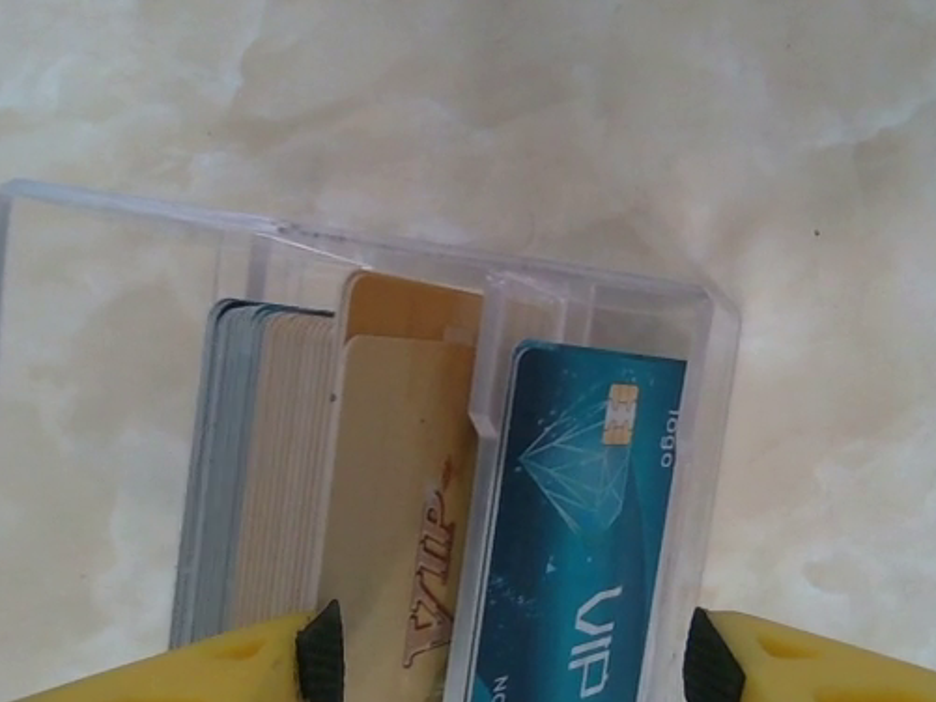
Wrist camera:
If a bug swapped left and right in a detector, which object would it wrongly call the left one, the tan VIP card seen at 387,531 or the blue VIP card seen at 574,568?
The blue VIP card.
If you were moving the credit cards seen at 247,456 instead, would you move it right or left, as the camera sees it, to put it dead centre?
Right.
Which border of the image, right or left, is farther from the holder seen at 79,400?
Right.
